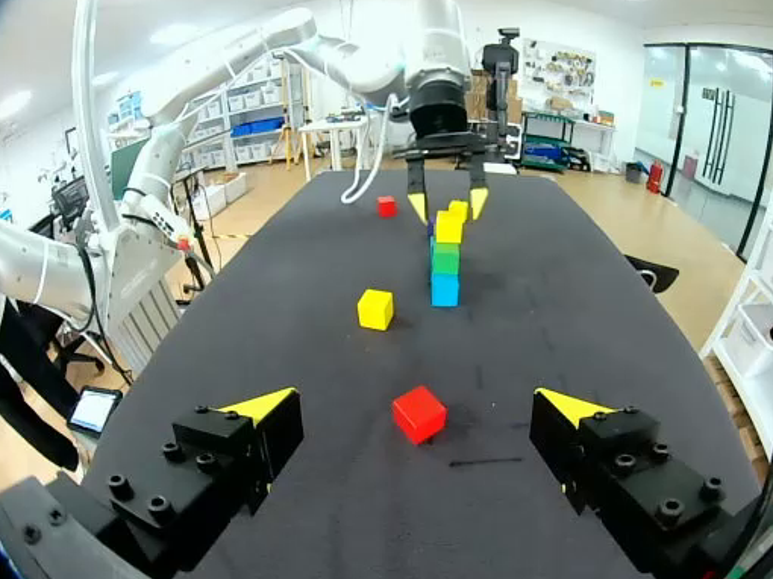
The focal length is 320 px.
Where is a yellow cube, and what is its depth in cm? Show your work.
Pixel: (376, 306)
Edges: (375, 290), (375, 329)
Span in the image = 329 − 290 = 39 px
Real span ≈ 4.3 cm
Depth = focal length × real span / span in the image = 320 × 4.3 / 39 = 35.3 cm
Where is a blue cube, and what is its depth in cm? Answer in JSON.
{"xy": [443, 284], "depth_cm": 37.1}
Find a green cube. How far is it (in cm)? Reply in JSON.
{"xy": [443, 253], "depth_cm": 36.8}
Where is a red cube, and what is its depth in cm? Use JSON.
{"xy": [420, 413], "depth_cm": 22.7}
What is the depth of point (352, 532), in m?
0.168
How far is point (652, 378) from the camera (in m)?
0.277
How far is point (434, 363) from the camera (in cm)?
30.8
